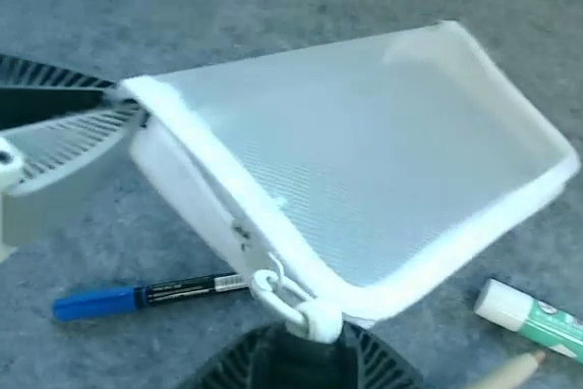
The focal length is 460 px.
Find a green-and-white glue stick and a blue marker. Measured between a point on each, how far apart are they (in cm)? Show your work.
Green-and-white glue stick: at (565, 333), depth ≈ 22.1 cm
Blue marker: at (143, 296), depth ≈ 22.9 cm
Gap across the image ≈ 20.6 cm
Depth gap = 22.9 - 22.1 = 0.8 cm
Distance = √(gap across the image² + depth gap²) = √(20.6² + 0.8²) = 20.6 cm
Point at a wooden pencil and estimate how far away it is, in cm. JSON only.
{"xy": [499, 384], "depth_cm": 21.2}
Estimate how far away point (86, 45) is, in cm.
28.6
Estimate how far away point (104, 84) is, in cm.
17.3
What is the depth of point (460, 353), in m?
0.232
